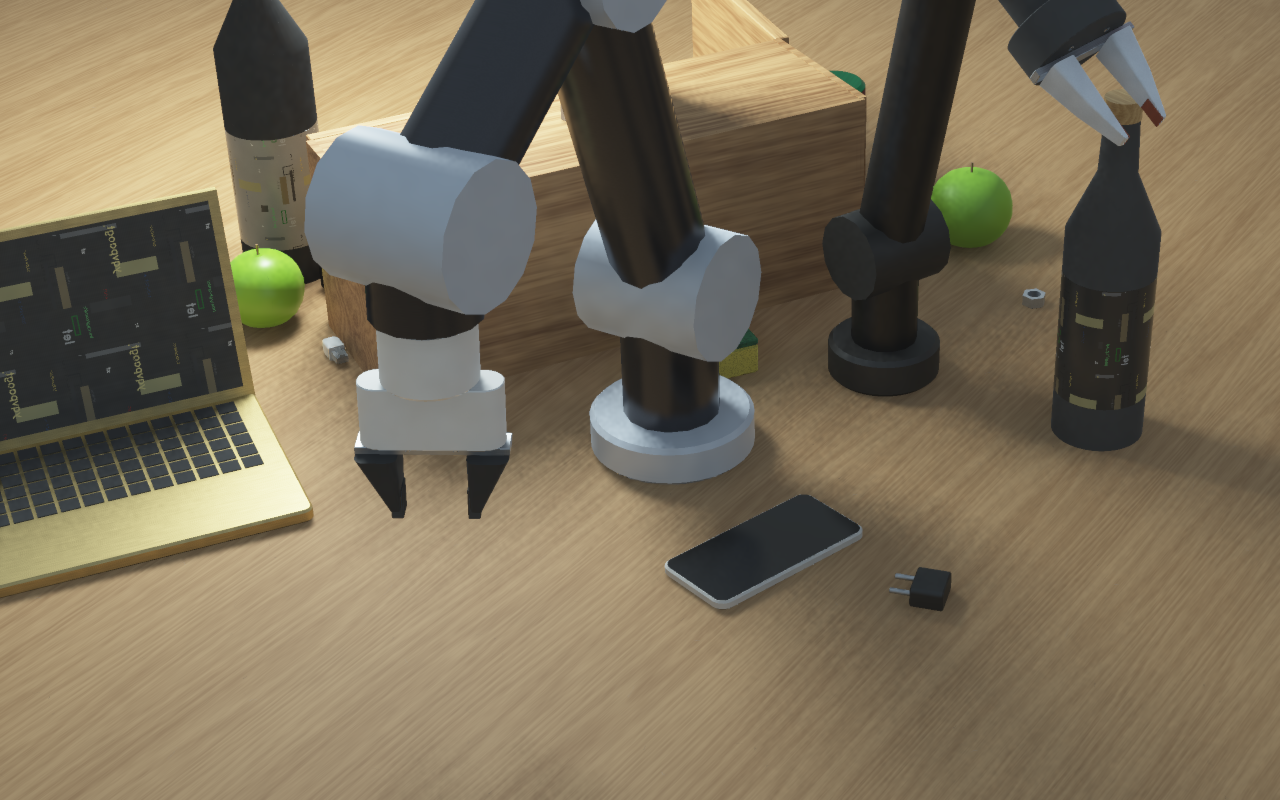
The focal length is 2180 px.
[INFO] farther target (the spot at pixel column 129, row 6, the laptop at pixel column 128, row 396): spot at pixel column 129, row 6
[INFO] farther target (the phone at pixel column 762, row 551, the spot at pixel column 871, row 123): spot at pixel column 871, row 123
[INFO] farthest of the bottle at pixel column 1107, row 298 and the spot at pixel column 816, row 739: bottle at pixel column 1107, row 298
